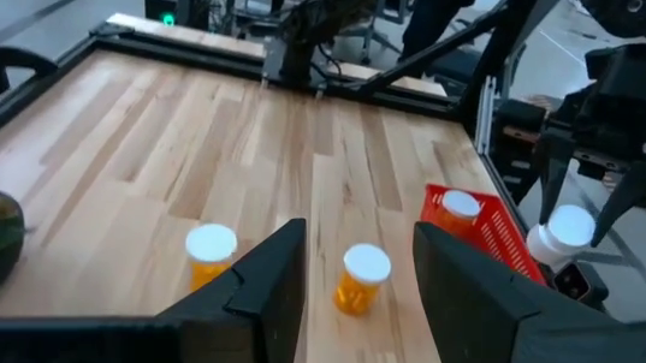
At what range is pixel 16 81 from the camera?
0.574 metres

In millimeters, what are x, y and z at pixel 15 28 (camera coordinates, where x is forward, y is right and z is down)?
(2404, -1907, -951)

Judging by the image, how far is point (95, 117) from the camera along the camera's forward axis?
0.560 metres

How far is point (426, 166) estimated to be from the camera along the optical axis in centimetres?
65.7

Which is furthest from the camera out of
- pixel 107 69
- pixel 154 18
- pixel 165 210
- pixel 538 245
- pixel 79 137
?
pixel 154 18

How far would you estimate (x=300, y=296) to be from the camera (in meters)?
0.093

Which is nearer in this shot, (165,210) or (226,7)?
(165,210)

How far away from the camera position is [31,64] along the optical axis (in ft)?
1.872

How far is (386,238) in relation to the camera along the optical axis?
19.89 inches

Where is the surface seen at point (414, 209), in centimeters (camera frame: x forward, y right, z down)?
(56.1, 13.2, 4.1)

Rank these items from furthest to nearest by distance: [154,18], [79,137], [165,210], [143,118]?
[154,18] > [143,118] > [79,137] > [165,210]

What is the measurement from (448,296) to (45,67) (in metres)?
0.693

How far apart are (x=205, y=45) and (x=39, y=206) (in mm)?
475

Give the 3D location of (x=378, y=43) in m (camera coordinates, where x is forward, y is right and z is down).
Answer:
(3.407, 0.490, -1.217)

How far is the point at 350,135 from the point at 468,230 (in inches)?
10.72

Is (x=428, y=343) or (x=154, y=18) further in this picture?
(x=154, y=18)

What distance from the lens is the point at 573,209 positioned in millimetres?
321

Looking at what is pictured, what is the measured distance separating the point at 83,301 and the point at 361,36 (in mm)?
3331

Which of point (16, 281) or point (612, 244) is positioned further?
point (612, 244)

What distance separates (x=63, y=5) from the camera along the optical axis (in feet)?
9.265

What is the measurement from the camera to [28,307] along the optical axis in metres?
0.342

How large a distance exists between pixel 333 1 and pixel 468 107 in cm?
35.5

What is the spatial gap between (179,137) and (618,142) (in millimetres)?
522
